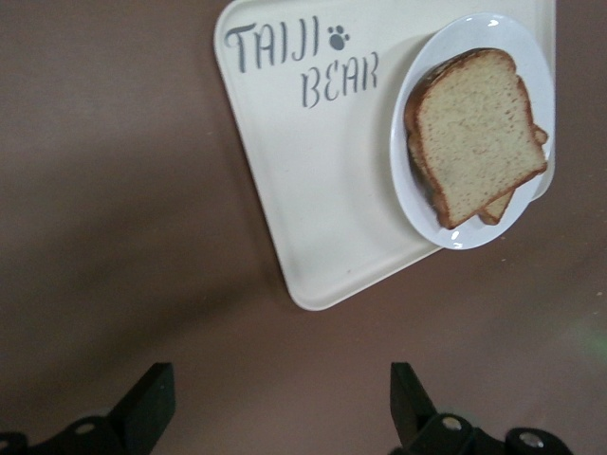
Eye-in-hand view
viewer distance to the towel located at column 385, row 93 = Not in frame
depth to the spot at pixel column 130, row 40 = 24.0 centimeters
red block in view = N
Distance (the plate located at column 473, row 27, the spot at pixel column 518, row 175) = 14.7 centimeters
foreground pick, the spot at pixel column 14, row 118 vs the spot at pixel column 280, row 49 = The spot at pixel column 14, row 118
